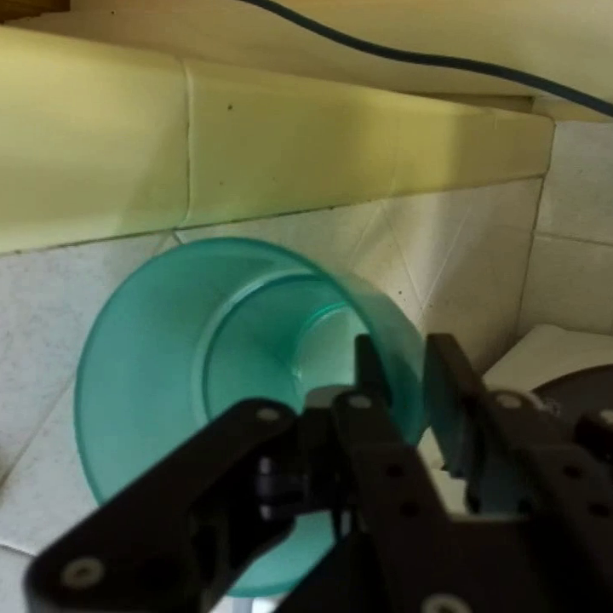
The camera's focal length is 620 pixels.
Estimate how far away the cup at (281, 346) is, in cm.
18.6
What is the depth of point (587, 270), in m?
0.584
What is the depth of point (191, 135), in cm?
19.4
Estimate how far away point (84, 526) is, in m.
0.091
